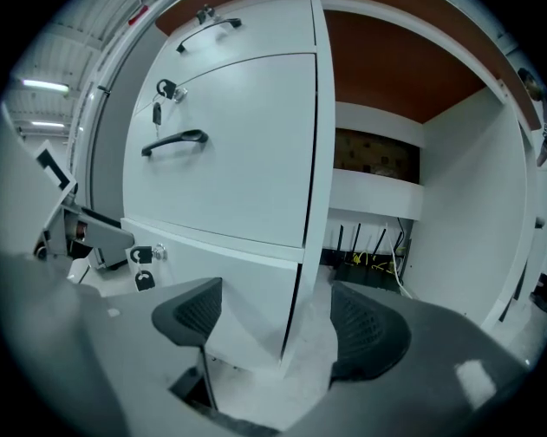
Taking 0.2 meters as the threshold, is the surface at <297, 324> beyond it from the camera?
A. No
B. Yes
A
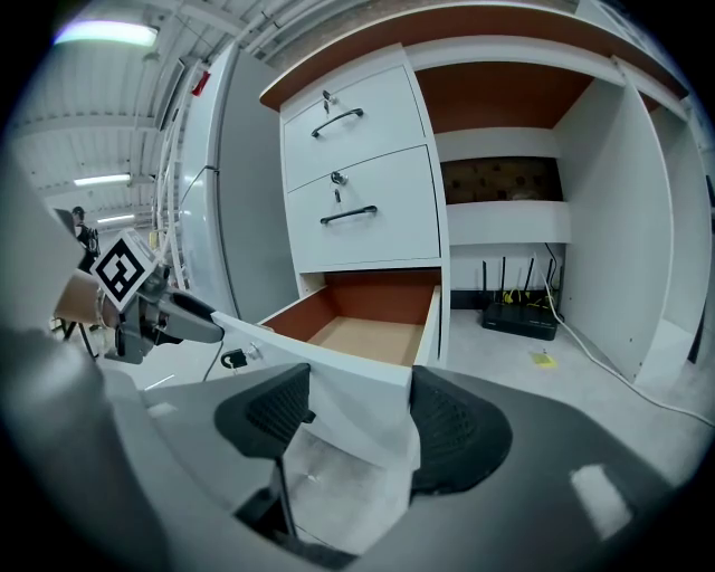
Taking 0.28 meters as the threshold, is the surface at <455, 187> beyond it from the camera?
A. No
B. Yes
B
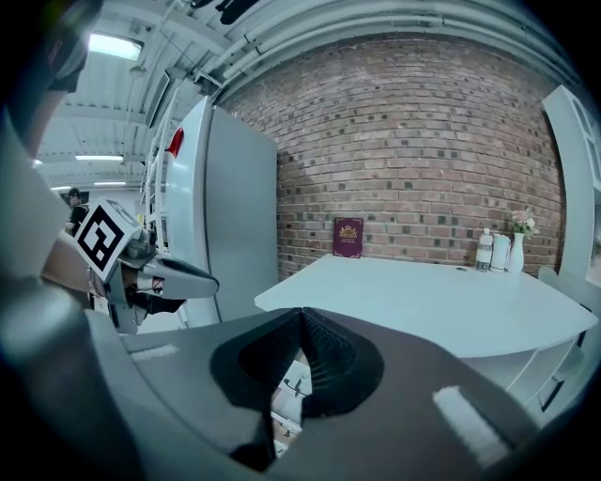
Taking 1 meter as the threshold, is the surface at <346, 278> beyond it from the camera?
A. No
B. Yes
A
